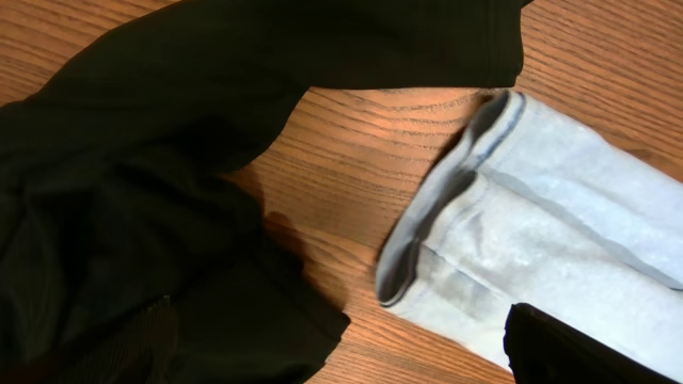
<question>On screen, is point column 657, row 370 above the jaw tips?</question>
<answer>No.</answer>
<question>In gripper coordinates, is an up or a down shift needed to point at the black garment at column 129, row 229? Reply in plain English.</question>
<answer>It's down in the gripper's frame.</answer>
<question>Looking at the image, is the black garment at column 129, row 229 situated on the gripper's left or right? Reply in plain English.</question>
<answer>The black garment at column 129, row 229? left.</answer>
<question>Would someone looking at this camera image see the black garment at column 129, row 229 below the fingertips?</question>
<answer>No.</answer>
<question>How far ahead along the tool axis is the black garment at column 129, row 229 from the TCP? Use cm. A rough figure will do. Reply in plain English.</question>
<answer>11 centimetres along the approach axis.</answer>
